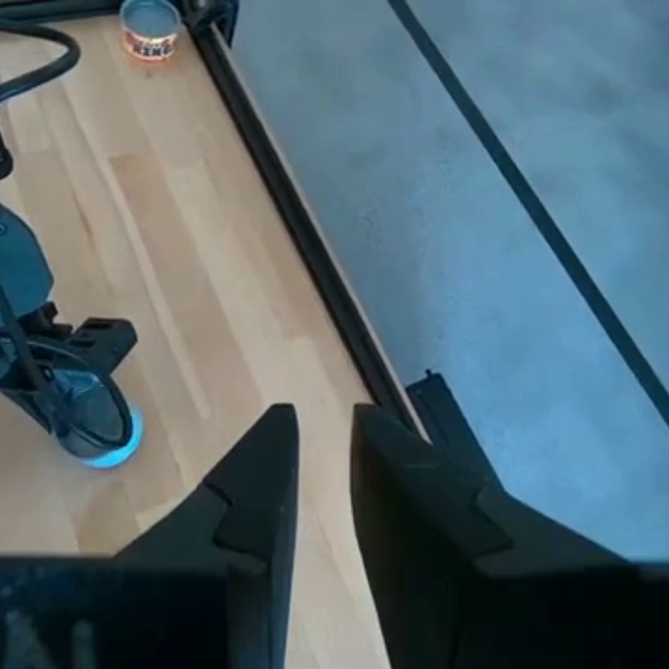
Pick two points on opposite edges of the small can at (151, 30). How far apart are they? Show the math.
True size ≈ 5.8 cm
Edge pixels: (123, 30), (177, 30)
Size in the image = 177 − 123 = 54 px
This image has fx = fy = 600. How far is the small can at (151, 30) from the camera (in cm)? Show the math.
Depth = focal length × true size / size in the image = 600 × 5.8 / 54 = 64.4 cm
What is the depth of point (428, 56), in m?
2.066
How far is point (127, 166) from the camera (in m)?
0.616
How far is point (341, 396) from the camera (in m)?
0.567
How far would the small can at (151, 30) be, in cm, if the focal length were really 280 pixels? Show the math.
Depth = focal length × true size / size in the image = 280 × 5.8 / 54 = 30.1 cm
